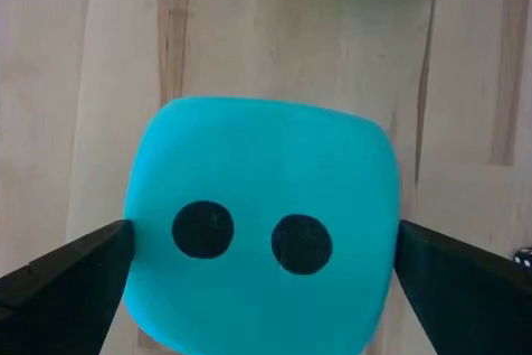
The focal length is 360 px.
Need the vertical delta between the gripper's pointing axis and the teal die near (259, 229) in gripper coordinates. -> up 2 mm
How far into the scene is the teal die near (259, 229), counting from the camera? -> about 107 mm
